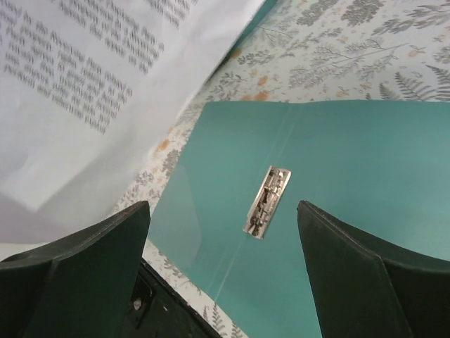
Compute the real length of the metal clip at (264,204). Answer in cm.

around 9.7 centimetres

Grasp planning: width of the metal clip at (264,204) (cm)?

Somewhere near 3.3 centimetres.

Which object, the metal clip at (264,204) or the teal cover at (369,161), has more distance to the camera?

The metal clip, it's more distant.

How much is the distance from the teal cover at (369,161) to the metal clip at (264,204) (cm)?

I get 13.9 centimetres.

